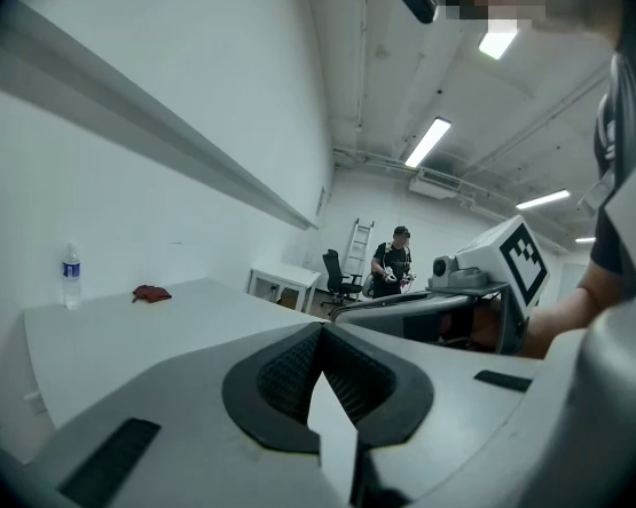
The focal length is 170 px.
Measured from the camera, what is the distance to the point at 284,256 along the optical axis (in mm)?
2282

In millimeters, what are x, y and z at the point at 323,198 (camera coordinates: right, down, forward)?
(116, -1108, 3330)

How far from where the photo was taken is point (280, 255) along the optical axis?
6.921 ft

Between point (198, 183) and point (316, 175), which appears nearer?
point (198, 183)

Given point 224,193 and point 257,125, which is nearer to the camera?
point 257,125

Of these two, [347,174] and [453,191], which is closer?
[453,191]

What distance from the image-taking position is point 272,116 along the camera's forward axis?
87.8cm

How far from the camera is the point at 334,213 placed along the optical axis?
401.1 cm

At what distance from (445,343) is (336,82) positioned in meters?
2.63

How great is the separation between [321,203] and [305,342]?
10.792ft

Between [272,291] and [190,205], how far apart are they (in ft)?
5.13

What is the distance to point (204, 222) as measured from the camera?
0.85 meters

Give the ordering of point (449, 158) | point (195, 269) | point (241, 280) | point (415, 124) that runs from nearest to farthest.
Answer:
1. point (195, 269)
2. point (241, 280)
3. point (415, 124)
4. point (449, 158)

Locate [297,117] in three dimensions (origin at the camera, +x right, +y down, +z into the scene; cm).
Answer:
(-17.5, -116.7, 121.8)

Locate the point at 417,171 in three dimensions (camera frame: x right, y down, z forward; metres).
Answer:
(2.170, -1.768, 3.200)

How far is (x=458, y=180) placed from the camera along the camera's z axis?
112.16 inches

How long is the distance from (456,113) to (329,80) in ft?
6.01

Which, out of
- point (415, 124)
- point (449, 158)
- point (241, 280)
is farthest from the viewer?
point (449, 158)

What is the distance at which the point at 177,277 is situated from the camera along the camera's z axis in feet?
2.50

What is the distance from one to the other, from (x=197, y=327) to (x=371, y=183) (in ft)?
14.02

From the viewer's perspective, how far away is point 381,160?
3346 millimetres

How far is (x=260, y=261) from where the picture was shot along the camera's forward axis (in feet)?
5.46

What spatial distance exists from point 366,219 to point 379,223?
0.34 m
